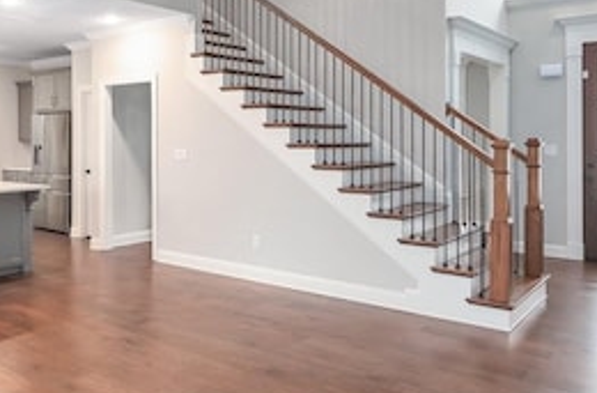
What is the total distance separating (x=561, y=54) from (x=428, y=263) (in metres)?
3.73

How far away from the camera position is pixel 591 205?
24.8ft

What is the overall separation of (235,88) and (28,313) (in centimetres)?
289

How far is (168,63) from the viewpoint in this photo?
628 centimetres

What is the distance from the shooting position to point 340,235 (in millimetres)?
5425

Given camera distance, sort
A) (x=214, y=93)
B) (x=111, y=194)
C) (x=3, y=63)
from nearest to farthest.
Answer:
(x=214, y=93) < (x=111, y=194) < (x=3, y=63)

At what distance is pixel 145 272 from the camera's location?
236 inches

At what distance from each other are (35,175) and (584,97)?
23.0ft

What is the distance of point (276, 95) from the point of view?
20.9ft

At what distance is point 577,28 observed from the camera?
7380mm

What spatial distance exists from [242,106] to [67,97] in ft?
10.8

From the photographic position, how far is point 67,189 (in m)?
8.00

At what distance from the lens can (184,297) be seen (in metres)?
5.16

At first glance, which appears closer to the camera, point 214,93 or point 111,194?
point 214,93

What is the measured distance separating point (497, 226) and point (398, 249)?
764mm

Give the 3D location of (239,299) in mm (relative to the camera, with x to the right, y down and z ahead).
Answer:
(-549, 862, 5198)

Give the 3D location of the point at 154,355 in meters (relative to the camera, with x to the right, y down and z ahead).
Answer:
(-0.94, 1.00, 3.78)

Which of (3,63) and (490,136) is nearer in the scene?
(490,136)

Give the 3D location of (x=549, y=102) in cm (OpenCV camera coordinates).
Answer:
(268, -112, 759)

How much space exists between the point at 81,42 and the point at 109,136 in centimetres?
132

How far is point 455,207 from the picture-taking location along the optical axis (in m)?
6.01

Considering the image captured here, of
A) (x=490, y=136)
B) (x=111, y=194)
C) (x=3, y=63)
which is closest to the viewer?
(x=490, y=136)
